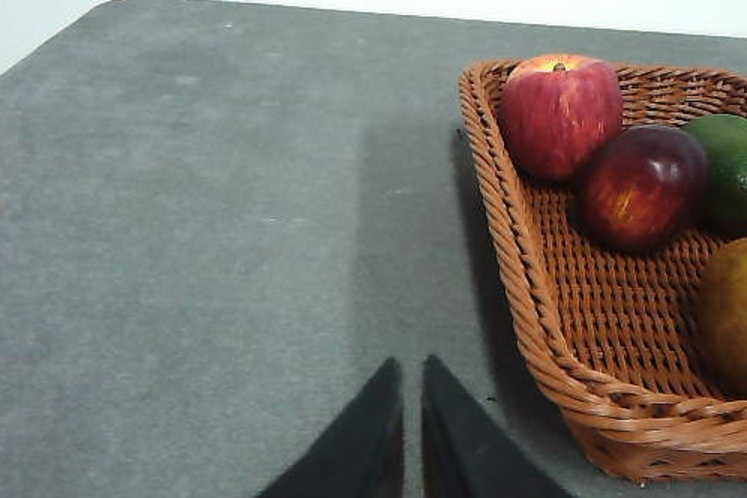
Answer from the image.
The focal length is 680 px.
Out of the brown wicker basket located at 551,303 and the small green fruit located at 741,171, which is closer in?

brown wicker basket

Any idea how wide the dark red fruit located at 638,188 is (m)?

0.058

